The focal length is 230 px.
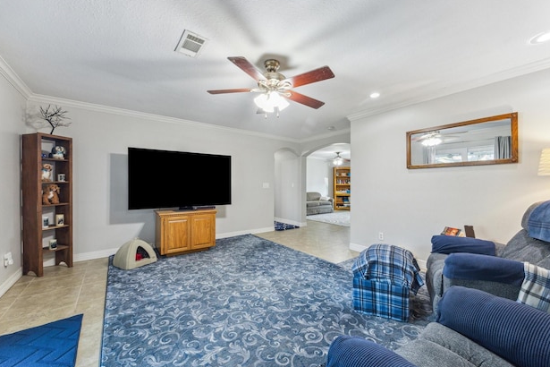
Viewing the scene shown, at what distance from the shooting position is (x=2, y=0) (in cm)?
160

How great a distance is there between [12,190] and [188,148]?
2.49 metres

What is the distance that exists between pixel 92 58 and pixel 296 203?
5.41m

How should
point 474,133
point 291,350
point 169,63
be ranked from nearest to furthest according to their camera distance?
1. point 291,350
2. point 169,63
3. point 474,133

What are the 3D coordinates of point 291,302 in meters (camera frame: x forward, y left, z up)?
(2.37, -0.16, -1.22)

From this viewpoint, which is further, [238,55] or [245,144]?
[245,144]

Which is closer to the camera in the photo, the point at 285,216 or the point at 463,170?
the point at 463,170

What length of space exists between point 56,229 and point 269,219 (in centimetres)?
397

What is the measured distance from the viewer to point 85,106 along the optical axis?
3.57 meters

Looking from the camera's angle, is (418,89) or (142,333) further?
(418,89)

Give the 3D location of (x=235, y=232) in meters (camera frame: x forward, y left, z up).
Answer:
(5.23, 0.90, -1.11)

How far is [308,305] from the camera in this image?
2.30m

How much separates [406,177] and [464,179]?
27.1 inches

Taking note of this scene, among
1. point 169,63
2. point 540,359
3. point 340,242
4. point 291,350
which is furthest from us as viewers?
point 340,242

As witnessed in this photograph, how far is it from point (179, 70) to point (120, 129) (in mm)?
2096

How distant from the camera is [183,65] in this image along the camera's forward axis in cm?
246

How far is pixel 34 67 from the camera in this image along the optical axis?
2.51 m

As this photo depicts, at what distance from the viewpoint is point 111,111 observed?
3792 mm

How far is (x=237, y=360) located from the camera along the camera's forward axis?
160 cm

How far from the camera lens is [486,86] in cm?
278

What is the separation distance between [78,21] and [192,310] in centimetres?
265

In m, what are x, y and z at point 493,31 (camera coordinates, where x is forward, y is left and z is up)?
(1.96, -1.83, 1.27)

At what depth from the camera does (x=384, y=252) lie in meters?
2.23
